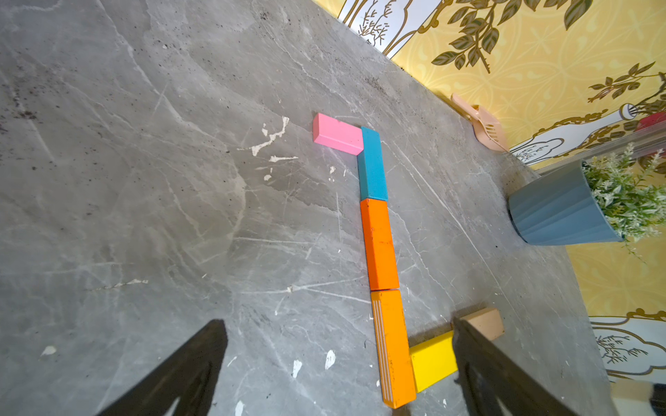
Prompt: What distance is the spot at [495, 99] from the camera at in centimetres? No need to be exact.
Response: It's about 51 centimetres away.

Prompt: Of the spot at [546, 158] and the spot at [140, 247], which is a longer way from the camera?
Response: the spot at [546, 158]

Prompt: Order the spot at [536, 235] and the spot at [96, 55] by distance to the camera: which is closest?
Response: Should be the spot at [96, 55].

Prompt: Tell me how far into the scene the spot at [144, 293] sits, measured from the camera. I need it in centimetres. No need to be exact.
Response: 15 centimetres.

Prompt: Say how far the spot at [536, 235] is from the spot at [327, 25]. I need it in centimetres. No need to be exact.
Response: They're about 50 centimetres apart.

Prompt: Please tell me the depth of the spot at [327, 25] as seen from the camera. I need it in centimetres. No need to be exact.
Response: Depth: 34 centimetres.

